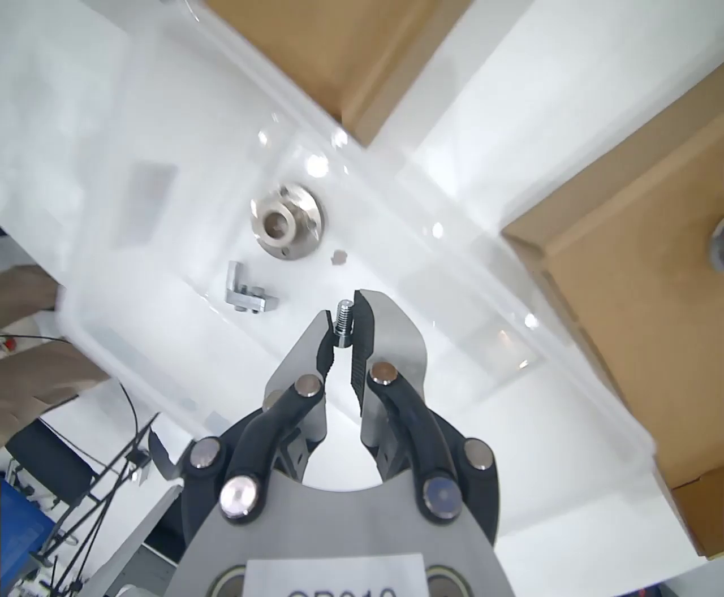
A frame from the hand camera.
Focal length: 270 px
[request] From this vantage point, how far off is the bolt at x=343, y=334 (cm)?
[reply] 11.8 cm.
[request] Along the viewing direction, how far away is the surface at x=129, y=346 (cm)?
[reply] 30.7 cm.
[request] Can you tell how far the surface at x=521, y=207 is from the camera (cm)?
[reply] 17.7 cm.
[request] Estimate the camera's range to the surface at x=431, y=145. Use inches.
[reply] 6.9 in.
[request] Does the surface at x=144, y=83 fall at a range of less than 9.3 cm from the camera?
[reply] No.
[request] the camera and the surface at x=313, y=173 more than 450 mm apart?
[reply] No.
